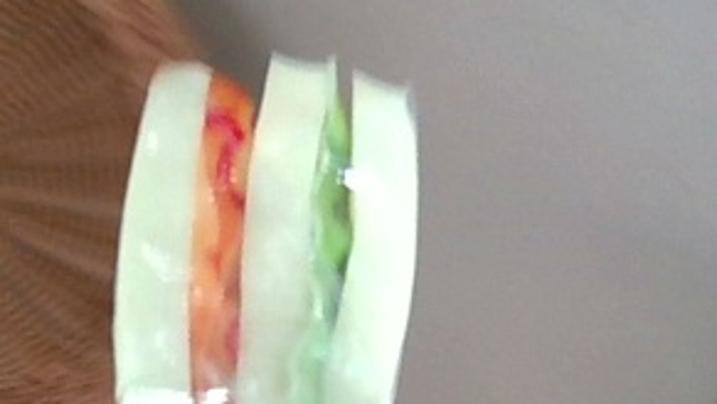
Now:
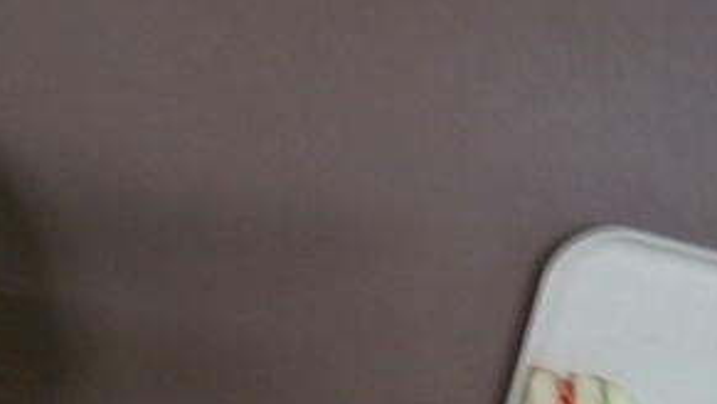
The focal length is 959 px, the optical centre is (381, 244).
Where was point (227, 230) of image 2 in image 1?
[502, 171]
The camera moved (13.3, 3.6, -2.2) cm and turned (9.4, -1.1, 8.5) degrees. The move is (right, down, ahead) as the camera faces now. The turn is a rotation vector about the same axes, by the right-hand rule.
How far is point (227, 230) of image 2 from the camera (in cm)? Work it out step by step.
Match in image 1: (502, 171)
Lens distortion: small
With the camera's turn undone = (502, 171) rotated by (-9.4, 1.1, -8.5) degrees = (520, 310)
Disparity in x = 520 - 227 = 293 px
Pixels from centre = 520 - 381 = 139 px
Depth = (focal length * move right - pixels from centre * move ahead) / disparity = (959 * 13.3 - 139 * (-2.2)) / 293 = (12754.7 - (-305.8)) / 293 = 13060.5 / 293 = 44.6 cm
